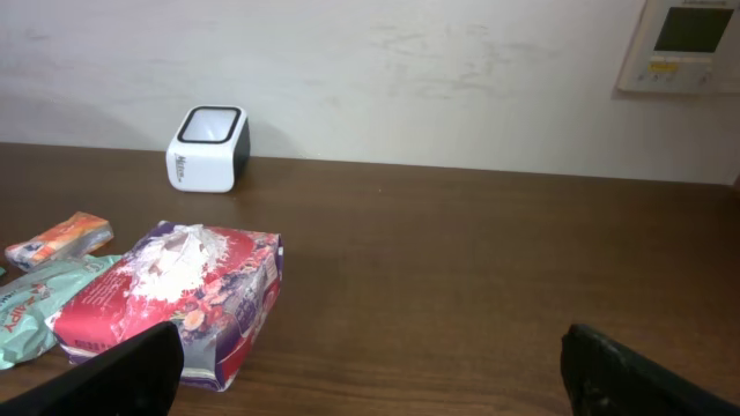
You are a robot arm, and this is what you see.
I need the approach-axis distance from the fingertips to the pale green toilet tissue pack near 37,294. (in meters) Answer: 0.161 m
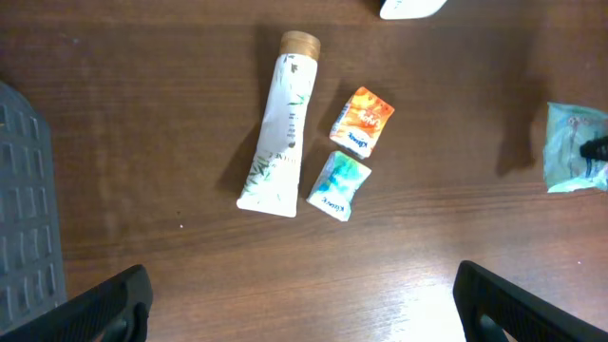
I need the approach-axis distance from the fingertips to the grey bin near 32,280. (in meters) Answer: 0.124 m
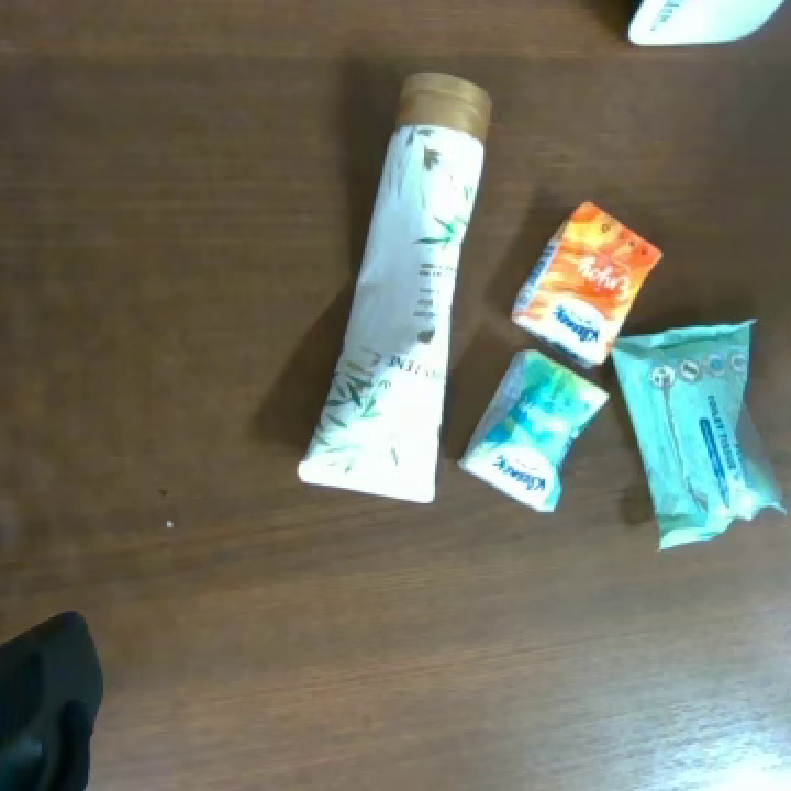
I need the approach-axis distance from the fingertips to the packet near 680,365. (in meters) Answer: 0.284 m
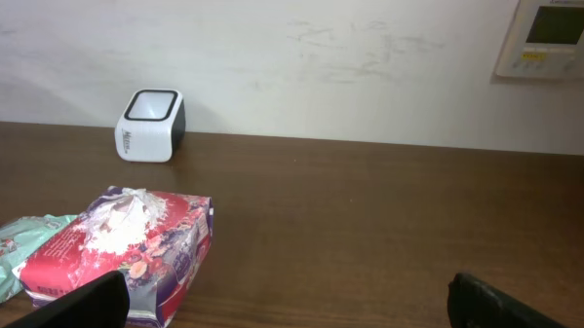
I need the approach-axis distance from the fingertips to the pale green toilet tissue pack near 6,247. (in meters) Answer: 0.161 m
